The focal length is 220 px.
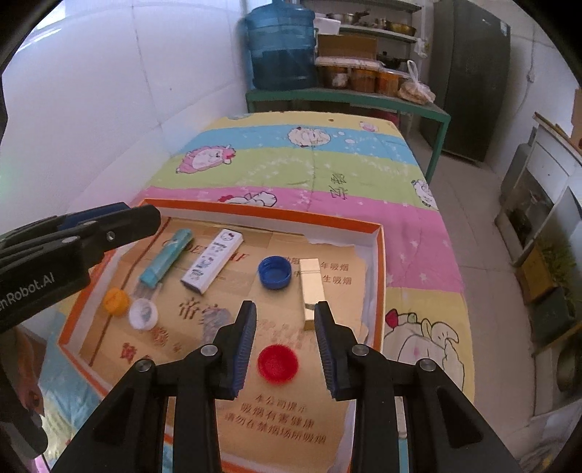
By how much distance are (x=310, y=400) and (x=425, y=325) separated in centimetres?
12.1

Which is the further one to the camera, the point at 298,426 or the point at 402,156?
the point at 402,156

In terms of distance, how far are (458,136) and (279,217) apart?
1974 millimetres

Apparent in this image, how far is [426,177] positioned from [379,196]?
79.3cm

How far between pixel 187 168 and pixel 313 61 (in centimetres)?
70.1

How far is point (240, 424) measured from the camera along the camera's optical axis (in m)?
0.130

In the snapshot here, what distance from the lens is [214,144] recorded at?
424mm

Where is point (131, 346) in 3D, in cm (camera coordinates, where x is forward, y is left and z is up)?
(16.6, 15.2, -9.6)

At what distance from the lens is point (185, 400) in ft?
0.169

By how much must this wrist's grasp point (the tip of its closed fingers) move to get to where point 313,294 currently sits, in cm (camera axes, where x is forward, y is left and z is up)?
(5.0, -2.0, 0.0)

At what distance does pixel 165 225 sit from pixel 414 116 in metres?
2.287

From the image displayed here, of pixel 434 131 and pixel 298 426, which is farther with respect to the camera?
pixel 434 131

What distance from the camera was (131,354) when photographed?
6.34 inches

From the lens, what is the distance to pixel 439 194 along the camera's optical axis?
3.624 ft

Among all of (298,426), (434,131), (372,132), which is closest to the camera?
(298,426)

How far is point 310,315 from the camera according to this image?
172 millimetres

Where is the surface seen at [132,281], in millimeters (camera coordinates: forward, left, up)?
(207, 173, -36)

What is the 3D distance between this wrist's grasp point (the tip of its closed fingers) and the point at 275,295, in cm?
6.7

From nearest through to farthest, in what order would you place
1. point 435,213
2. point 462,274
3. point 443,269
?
point 443,269, point 435,213, point 462,274

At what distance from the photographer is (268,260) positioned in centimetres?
20.7

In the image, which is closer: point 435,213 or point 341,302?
point 341,302

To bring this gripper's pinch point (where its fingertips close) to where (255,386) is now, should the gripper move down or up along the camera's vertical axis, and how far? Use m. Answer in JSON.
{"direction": "down", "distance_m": 0.069}

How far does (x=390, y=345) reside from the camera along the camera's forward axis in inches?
6.47

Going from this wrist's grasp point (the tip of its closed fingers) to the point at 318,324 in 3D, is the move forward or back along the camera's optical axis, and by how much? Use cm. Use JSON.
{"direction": "back", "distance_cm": 2.2}

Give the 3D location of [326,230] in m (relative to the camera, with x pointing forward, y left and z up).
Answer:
(0.225, -0.041, 0.019)

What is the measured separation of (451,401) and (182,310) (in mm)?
208

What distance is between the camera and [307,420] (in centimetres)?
13.1
